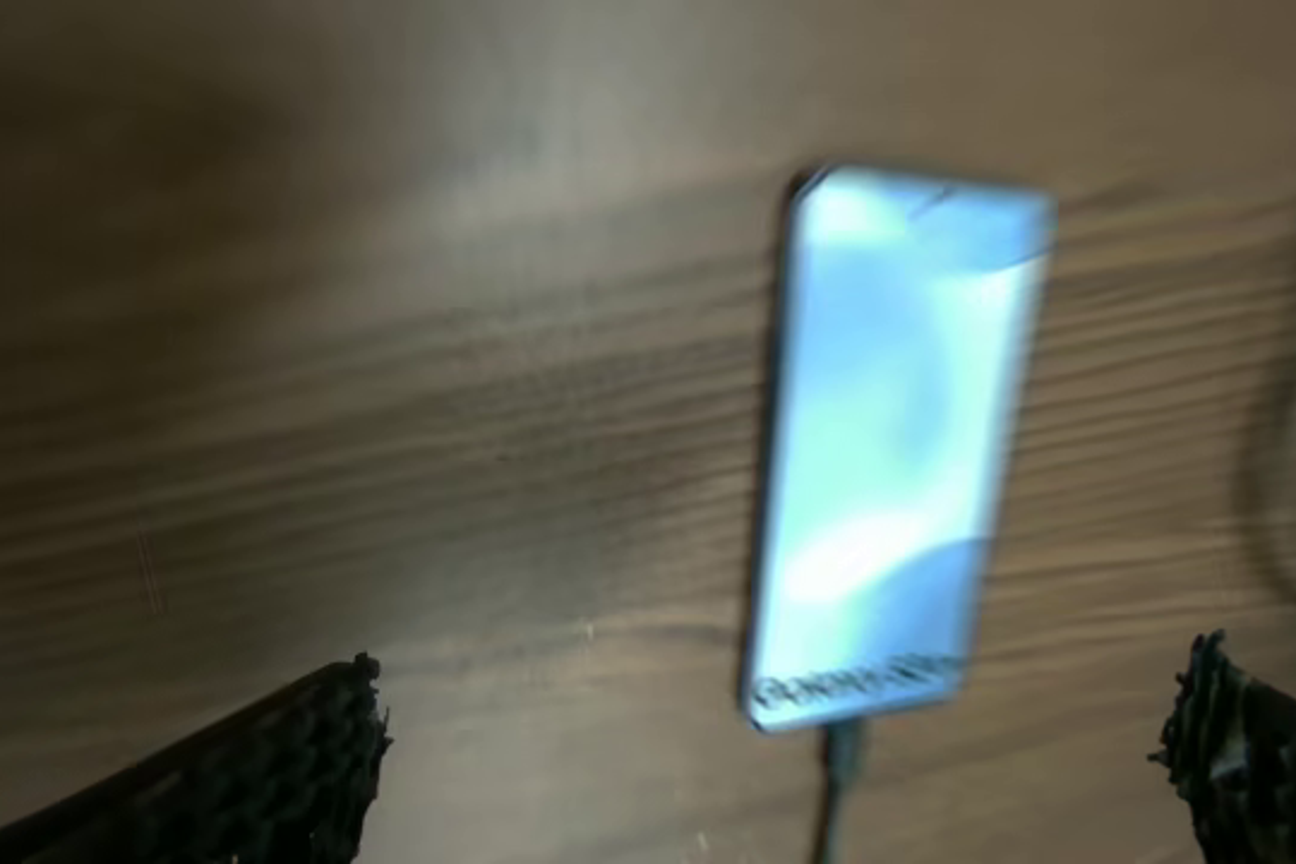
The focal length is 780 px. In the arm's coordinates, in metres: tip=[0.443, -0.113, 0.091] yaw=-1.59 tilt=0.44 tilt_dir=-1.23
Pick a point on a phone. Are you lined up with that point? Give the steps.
Phone: pixel (913, 250)
Spot straight below the gripper: (574, 451)
Gap right in the image ≈ 0.086 m
Gap up in the image ≈ 0.047 m
Image right, in the arm's axes = (cos(yaw), sin(yaw)) = (cos(-1.59), sin(-1.59)) = (-0.019, -1.000)
Image up, in the arm's axes = (-sin(yaw), cos(yaw)) = (1.000, -0.019)
Move = gap right * image right + gap up * image up = 0.086 * (-0.019, -1.000) + 0.047 * (1.000, -0.019) = (0.045, -0.087) m
Goal = tip + move = (0.443, -0.113) + (0.045, -0.087) = (0.488, -0.200) m
Length of the move = sqrt(0.045^2 + (-0.087)^2) = 0.098 m
Lined up (within 0.02 m)? 0.098 >= 0.02, so no
